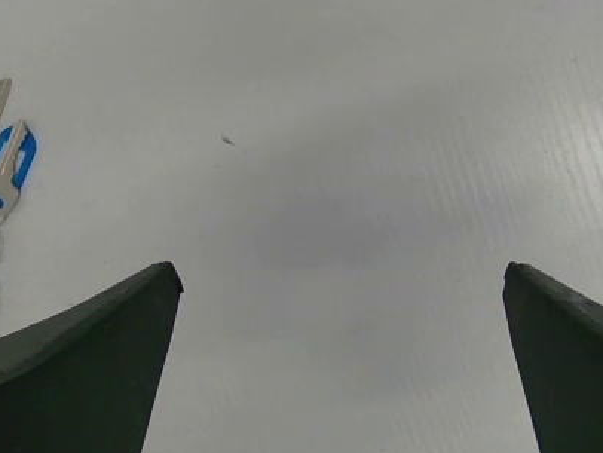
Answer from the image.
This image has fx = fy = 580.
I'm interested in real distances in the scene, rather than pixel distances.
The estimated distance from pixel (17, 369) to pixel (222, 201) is 0.212m.
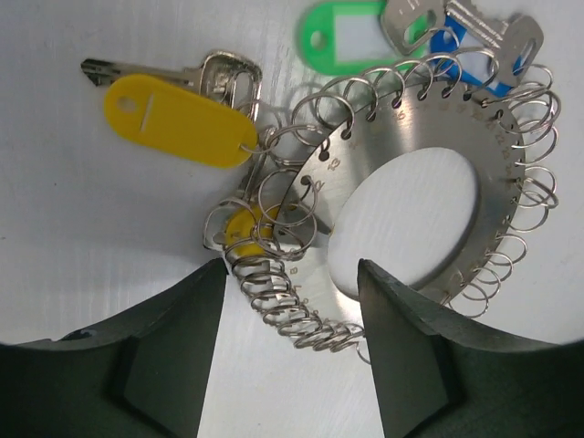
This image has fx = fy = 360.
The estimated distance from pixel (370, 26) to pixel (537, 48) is 0.081m.
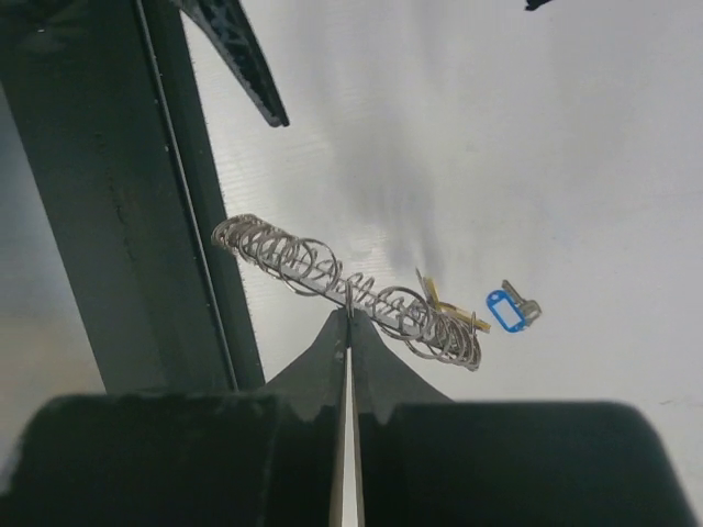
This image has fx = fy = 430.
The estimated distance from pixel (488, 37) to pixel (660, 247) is 0.254m.
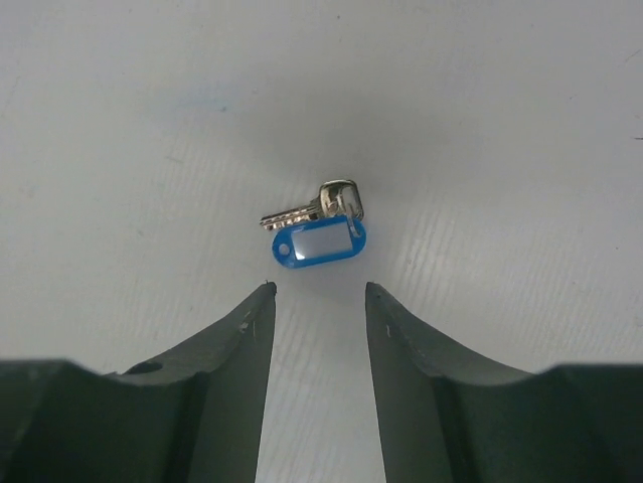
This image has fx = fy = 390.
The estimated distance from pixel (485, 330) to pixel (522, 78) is 0.126m.
